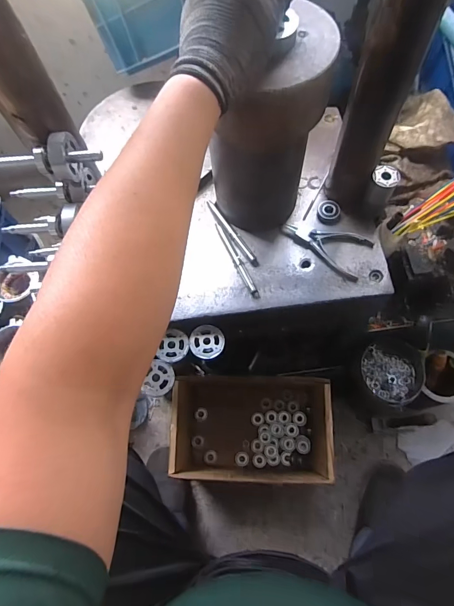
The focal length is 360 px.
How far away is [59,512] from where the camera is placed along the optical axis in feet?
0.617

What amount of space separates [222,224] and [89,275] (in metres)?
0.384

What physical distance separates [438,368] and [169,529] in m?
0.607

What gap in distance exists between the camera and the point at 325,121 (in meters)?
0.665

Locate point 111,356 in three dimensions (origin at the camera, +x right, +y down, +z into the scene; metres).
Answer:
(-0.071, 0.033, 0.224)

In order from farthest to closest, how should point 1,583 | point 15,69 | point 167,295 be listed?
point 15,69 > point 167,295 > point 1,583

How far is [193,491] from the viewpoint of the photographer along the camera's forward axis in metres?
0.841

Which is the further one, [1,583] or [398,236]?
[398,236]

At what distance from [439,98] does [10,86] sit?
0.767 meters

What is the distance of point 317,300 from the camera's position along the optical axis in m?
0.529

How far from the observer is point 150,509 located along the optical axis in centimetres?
51.4

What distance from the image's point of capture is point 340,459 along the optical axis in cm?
85.1

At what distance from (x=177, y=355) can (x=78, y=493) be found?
346 millimetres

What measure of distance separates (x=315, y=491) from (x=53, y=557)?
0.769 meters

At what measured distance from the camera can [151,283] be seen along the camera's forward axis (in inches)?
9.69

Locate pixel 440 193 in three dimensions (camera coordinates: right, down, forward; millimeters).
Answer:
(327, -168, 558)

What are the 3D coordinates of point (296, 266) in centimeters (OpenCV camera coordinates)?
(10.5, -5.5, 55.3)

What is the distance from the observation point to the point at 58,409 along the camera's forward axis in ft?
0.660

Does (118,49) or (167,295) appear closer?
(167,295)

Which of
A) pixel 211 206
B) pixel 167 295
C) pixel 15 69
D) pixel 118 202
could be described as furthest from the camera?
pixel 211 206

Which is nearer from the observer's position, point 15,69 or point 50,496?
point 50,496

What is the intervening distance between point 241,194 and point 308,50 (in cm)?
18.1

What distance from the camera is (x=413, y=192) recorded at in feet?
2.306
